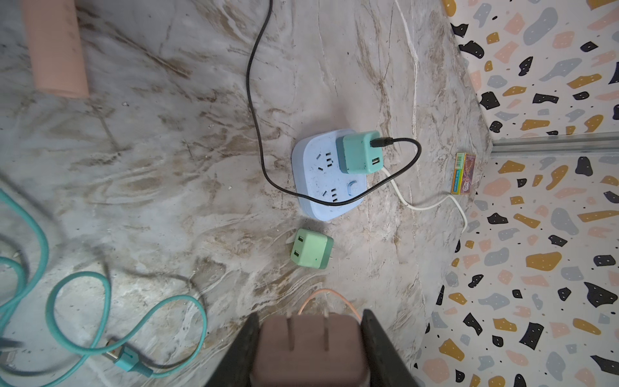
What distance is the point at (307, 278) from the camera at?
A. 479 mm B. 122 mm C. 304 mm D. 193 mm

C

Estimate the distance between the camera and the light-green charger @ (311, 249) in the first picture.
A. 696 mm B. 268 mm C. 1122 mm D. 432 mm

B

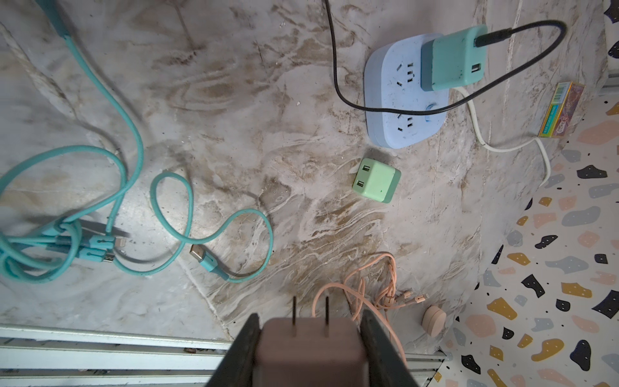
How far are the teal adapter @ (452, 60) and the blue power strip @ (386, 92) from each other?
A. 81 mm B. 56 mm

B

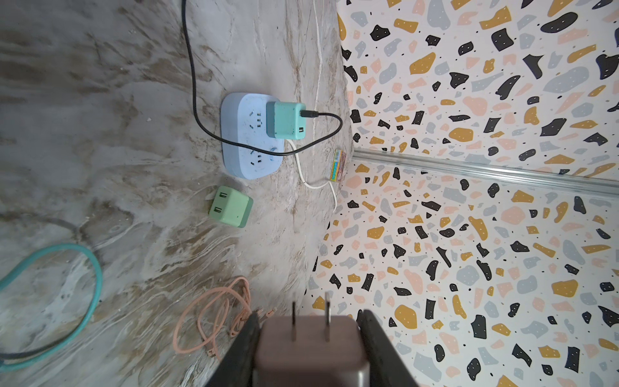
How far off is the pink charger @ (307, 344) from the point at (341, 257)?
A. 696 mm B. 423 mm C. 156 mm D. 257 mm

A

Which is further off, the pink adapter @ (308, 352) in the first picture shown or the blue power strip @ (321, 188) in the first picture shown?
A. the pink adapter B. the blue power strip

B

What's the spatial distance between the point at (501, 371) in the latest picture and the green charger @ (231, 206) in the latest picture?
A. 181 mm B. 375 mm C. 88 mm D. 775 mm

D

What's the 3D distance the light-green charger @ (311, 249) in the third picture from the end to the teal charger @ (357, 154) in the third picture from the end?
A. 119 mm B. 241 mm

A

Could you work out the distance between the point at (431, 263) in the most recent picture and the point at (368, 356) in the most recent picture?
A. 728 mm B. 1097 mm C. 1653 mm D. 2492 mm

A

